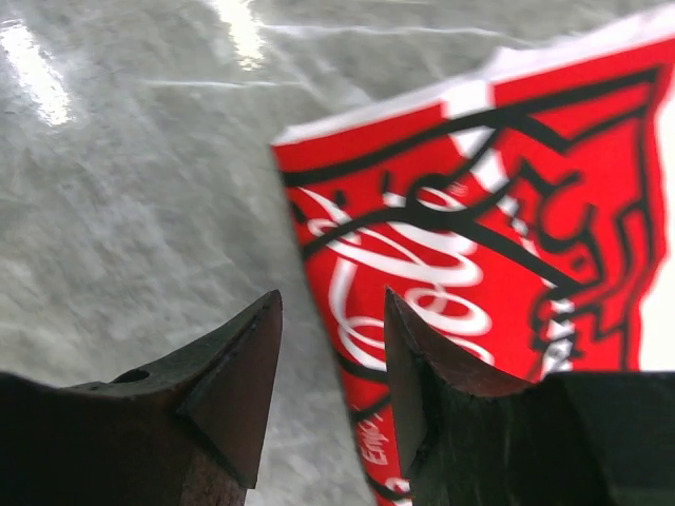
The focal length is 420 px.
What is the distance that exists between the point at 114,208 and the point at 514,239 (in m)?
0.171

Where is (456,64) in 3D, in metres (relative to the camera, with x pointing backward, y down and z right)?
(-0.184, -0.083, 0.049)

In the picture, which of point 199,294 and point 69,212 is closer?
point 69,212

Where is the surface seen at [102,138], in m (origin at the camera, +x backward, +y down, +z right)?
(-0.150, -0.041, -0.089)

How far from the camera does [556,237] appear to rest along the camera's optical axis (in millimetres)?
199

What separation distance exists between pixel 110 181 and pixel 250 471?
117 mm

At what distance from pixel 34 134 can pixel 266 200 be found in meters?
0.085

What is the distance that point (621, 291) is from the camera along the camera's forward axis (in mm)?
231

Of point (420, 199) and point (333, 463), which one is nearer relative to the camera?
point (420, 199)

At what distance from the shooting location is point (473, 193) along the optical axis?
180 mm

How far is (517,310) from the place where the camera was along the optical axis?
8.03 inches

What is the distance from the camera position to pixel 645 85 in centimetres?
18.9

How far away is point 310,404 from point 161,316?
9.1cm

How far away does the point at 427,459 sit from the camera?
0.072 meters

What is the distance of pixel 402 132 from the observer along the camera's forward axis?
0.537ft

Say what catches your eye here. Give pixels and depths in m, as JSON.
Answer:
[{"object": "marble table", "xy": [32, 63], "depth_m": 0.137}]

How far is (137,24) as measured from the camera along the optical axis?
142mm

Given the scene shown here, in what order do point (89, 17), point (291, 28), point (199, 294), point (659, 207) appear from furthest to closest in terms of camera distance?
point (659, 207) > point (199, 294) > point (291, 28) > point (89, 17)
